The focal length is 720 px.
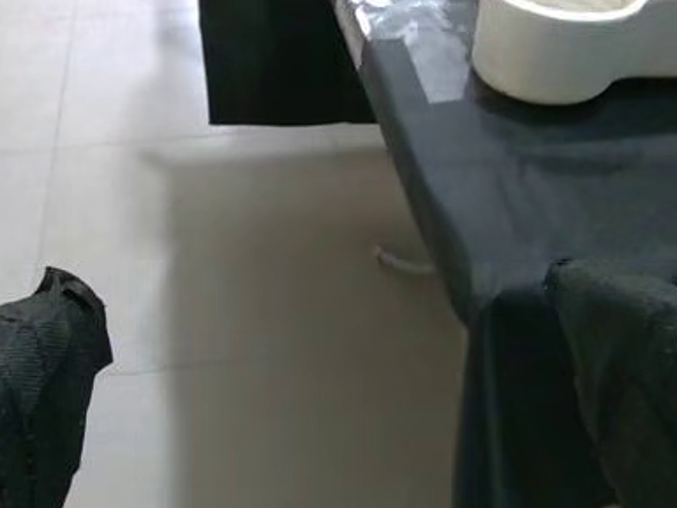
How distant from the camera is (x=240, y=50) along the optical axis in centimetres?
99.9

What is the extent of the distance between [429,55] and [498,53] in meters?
0.035

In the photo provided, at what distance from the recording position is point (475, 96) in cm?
26.9

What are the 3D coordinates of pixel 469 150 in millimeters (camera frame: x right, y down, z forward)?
(44, -35, 245)

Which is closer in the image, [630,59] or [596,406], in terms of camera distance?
[596,406]

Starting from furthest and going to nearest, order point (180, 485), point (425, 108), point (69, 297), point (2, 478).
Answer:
point (180, 485)
point (425, 108)
point (69, 297)
point (2, 478)

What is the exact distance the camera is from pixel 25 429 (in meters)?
0.073

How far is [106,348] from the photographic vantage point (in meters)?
0.102

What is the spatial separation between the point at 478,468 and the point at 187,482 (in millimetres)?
735

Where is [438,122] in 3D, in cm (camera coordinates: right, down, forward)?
(3.5, -4.7, 25.8)

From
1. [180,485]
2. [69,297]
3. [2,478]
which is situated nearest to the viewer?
[2,478]

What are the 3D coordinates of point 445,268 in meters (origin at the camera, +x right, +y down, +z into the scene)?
(0.033, 0.005, 0.225)

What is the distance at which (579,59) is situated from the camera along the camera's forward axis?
244 mm

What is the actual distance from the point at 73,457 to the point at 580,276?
0.071 m

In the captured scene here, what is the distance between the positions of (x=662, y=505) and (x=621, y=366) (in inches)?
0.62

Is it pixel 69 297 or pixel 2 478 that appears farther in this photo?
pixel 69 297

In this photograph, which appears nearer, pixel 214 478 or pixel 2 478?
pixel 2 478

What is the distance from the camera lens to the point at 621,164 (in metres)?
0.239

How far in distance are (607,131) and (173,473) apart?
2.490 ft

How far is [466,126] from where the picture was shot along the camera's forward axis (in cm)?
25.5

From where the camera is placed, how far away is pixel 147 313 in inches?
41.17

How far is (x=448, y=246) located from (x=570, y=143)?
6.2 cm

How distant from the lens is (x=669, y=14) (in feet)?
0.823
